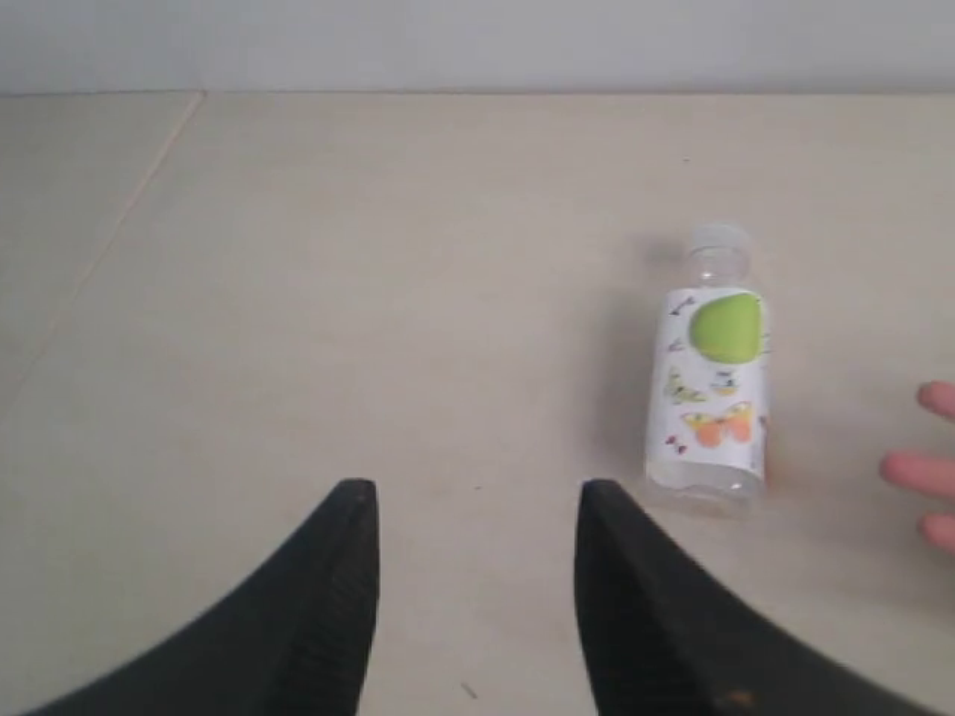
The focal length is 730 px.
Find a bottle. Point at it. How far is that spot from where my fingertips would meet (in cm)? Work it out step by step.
Where the fingertips would meet: at (484, 535), depth ≈ 12.0 cm
Bottle: at (715, 375), depth ≈ 41.2 cm
Ahead = object depth - fingertip depth = 41.2 - 12.0 = 29.2 cm
Right of the fingertips ≈ 13.3 cm
Down from the fingertips ≈ -0.8 cm
Distance = √(ahead² + right² + down²) = √(29.2² + 13.3² + (-0.8)²) = 32.1 cm
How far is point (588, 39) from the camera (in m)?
0.60
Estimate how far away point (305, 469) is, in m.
0.58
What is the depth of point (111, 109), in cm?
100.7
